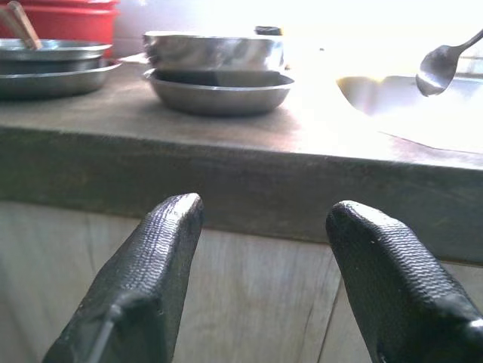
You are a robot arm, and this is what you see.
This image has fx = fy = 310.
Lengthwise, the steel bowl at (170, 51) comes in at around 13.4 cm.
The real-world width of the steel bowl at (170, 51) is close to 2.8 cm.
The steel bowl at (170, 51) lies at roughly 27.3 cm from the camera.
